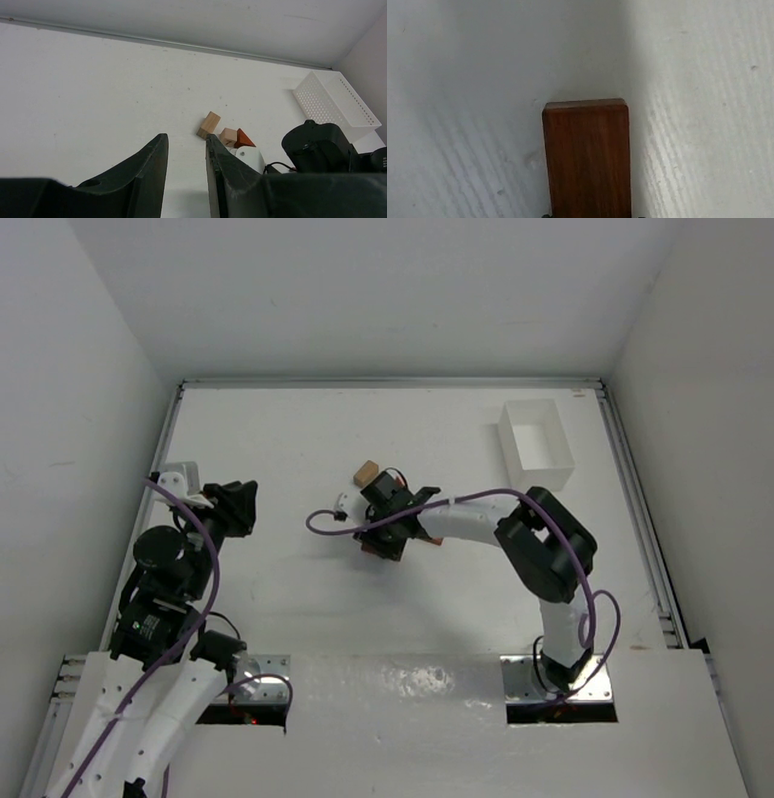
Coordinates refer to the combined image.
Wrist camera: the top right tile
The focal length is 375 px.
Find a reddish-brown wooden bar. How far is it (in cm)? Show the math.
Location: (588, 202)
Opposite edges: (553, 213), (631, 209)
Apparent span = √((631 - 553)² + (213 - 209)²) = 78 px
Actual span ≈ 2.8 cm
Distance = focal length × actual span / apparent span = 375 × 2.8 / 78 = 13.5 cm
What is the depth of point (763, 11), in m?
0.13
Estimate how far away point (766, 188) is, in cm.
15.0
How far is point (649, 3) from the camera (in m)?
0.12
